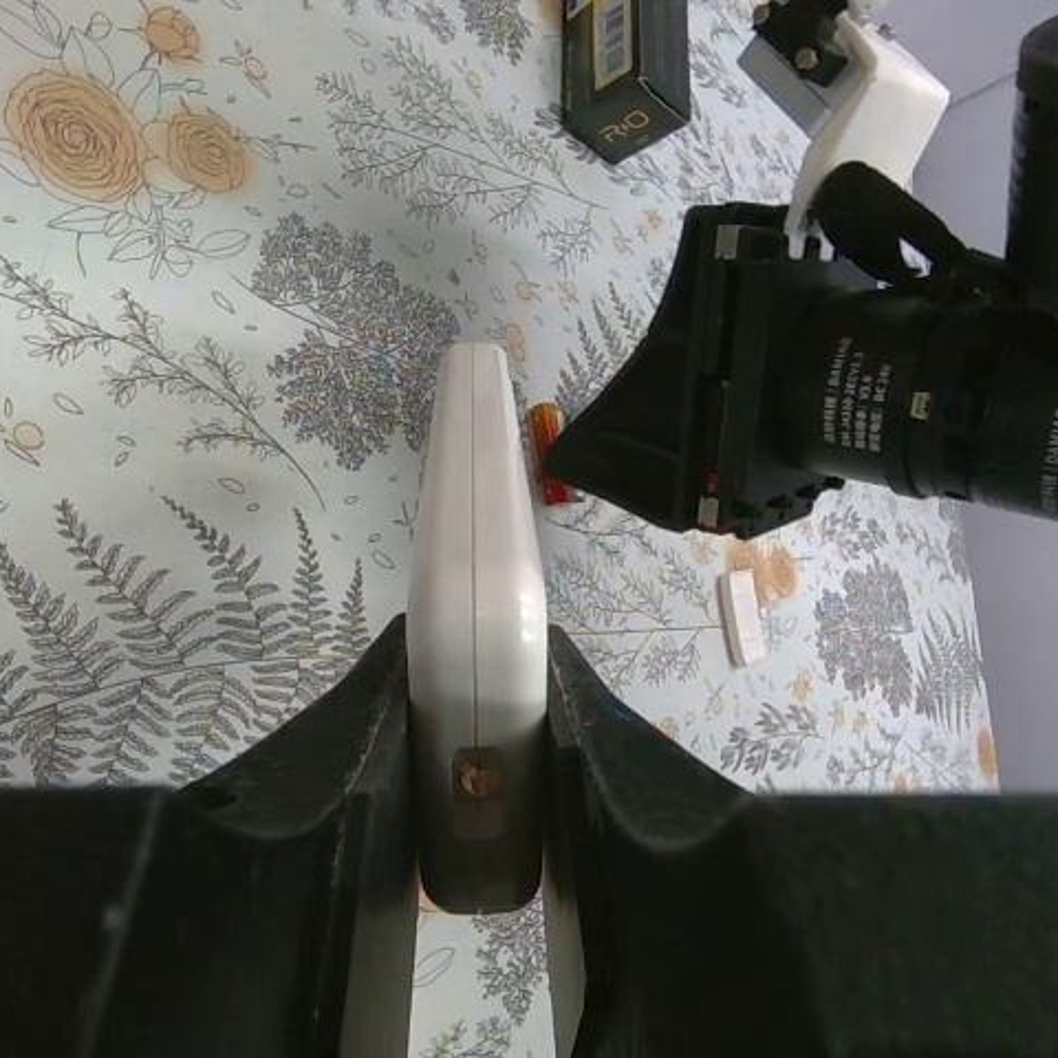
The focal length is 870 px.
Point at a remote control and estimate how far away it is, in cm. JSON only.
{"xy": [474, 552], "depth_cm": 10.8}
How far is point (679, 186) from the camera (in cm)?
49.1
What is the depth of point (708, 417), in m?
0.267
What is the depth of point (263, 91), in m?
0.298
